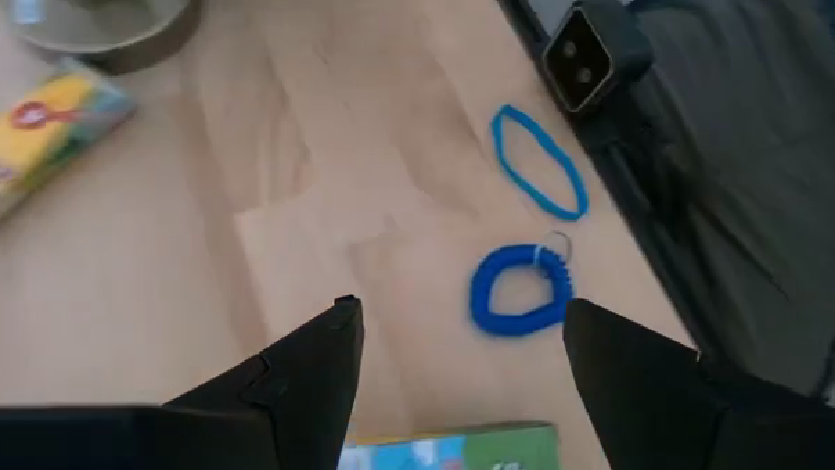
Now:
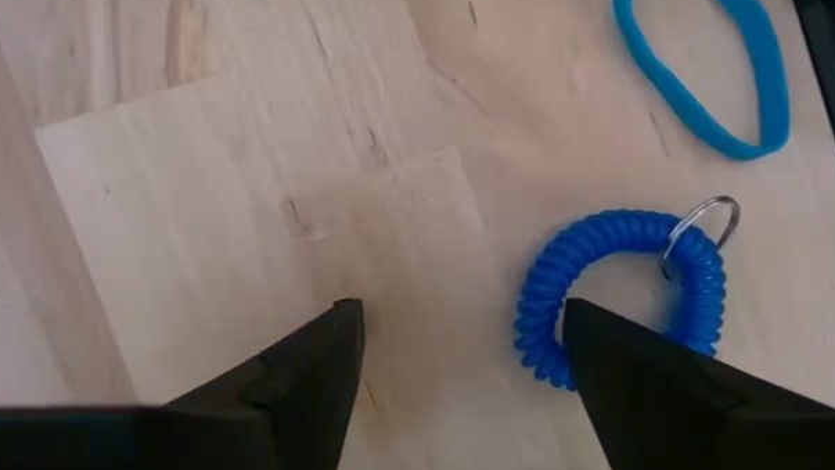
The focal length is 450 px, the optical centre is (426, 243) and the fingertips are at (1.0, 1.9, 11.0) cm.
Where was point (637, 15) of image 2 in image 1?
[509, 158]
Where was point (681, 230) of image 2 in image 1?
[539, 249]
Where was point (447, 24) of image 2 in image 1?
[422, 169]
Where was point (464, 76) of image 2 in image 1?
[432, 191]
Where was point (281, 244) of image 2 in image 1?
[345, 267]
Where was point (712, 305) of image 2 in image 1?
[561, 283]
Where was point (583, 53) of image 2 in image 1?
[486, 176]
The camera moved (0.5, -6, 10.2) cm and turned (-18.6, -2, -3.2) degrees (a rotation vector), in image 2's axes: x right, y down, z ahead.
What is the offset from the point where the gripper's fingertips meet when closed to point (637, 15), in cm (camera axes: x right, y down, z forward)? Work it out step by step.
In image 1: (509, 158)
Lens distortion: small
With the camera's turn undone = (509, 158) rotated by (18.6, 2, 3.2) degrees = (547, -5)
Disparity in x = 547 - 637 = -90 px
Pixels from centre = 547 - 426 = 121 px
Depth = (focal length · move right - pixels from centre · move ahead) / disparity = (450 · 0.5 - 121 · 10.2) / (-90) = (225 - 1234.2) / (-90) = -1009.2 / (-90) = 11.2 cm
Right of the camera = (x - centre x) · depth / focal length = (637 - 426) · 11.2 / 450 = 5.3 cm
Down from the camera = (y - centre y) · depth / focal length = (15 - 243) · 11.2 / 450 = -5.7 cm
Offset = (right, down, depth) - fingertips = (5.3, -5.7, 11.2) - (1.0, 1.9, 11.0) = (4.3, -7.6, 0.2) cm
If I closed now, would that point be between the fingertips? no
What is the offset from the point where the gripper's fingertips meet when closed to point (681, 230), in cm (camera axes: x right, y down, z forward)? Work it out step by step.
In image 1: (539, 249)
Lens distortion: small
With the camera's turn undone = (539, 249) rotated by (18.6, 2, 3.2) degrees = (566, 105)
Disparity in y = 105 - 230 = -125 px
Pixels from centre = 105 - 243 = -138 px
Depth = (focal length · move down - pixels from centre · move ahead) / disparity = (450 · (-6) - (-138) · 10.2) / (-125) = (-2700 - (-1407.6)) / (-125) = -1292.4 / (-125) = 10.3 cm
Right of the camera = (x - centre x) · depth / focal length = (681 - 426) · 10.3 / 450 = 5.8 cm
Down from the camera = (y - centre y) · depth / focal length = (230 - 243) · 10.3 / 450 = -0.3 cm
Offset = (right, down, depth) - fingertips = (5.8, -0.3, 10.3) - (1.0, 1.9, 11.0) = (4.8, -2.2, -0.7) cm
If I closed now, would that point be between the fingertips? no
